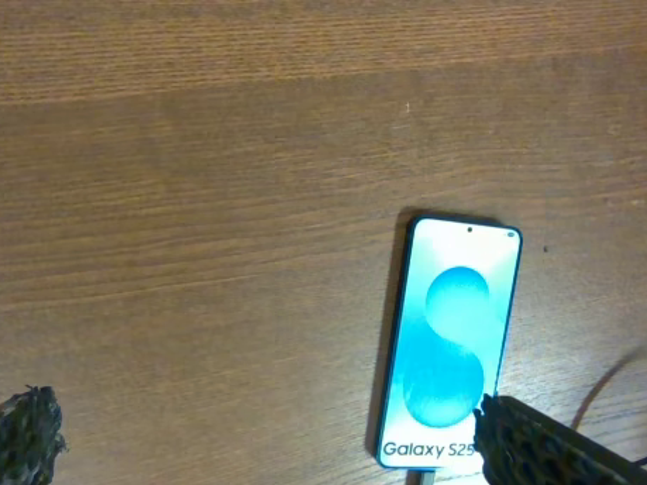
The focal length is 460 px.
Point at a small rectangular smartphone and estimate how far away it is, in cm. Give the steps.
Position in the image: (461, 260)
Opposite edges: (430, 468), (467, 221)
Size in the image = sqrt((467 - 430)**2 + (468 - 221)**2) = 250 px
Actual size ~ 15.8 cm
Depth = focal length * actual size / size in the image = 460 * 15.8 / 250 = 29.1 cm
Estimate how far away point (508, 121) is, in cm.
28.6
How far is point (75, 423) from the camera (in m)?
0.250
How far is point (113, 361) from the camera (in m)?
0.251
